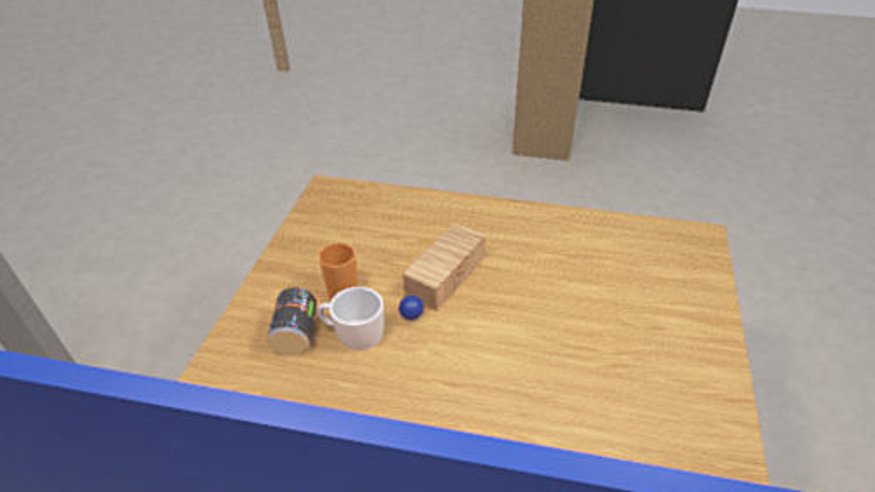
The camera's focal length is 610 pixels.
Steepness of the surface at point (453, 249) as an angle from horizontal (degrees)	0 degrees
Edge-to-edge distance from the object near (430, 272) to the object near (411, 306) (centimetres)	1.2 cm
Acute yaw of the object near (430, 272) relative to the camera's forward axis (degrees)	34 degrees
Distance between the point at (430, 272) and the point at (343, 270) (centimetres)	16.6 cm
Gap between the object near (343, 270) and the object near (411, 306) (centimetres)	9.6 cm
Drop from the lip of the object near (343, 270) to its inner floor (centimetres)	10.2 cm
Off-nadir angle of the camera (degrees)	50 degrees
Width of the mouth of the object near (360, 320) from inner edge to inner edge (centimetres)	8.8 cm
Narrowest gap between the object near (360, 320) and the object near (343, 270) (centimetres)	3.6 cm
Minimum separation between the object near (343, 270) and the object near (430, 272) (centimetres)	8.9 cm
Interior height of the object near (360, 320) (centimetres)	7.6 cm
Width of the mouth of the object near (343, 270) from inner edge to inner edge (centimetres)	6.5 cm
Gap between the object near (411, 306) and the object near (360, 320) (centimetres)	3.4 cm
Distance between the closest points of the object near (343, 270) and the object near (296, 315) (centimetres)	3.5 cm
